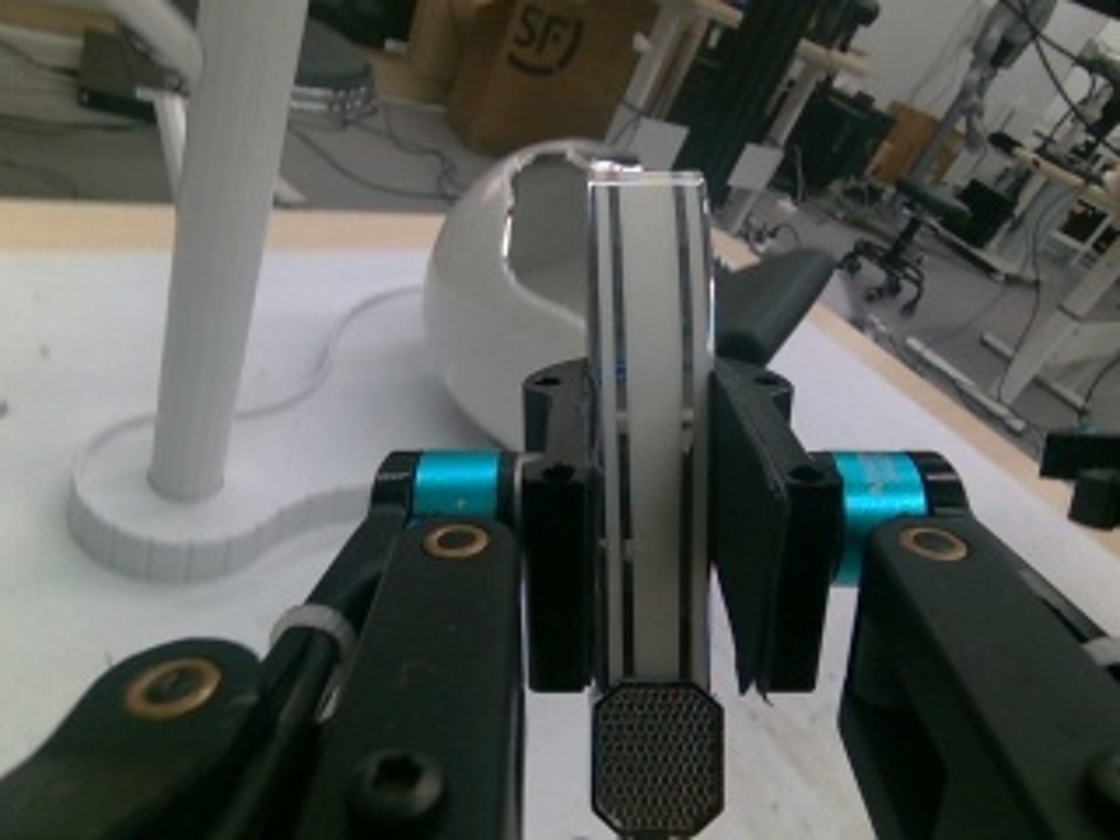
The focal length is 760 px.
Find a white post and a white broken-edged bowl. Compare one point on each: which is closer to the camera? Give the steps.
White post: pixel (218, 246), depth ~ 18.0 cm
White broken-edged bowl: pixel (498, 299), depth ~ 23.9 cm
Comparison: 18.0 < 23.9
Closer to the camera: white post
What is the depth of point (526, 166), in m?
0.267
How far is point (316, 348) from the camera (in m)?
0.308
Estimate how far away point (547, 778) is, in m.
0.210
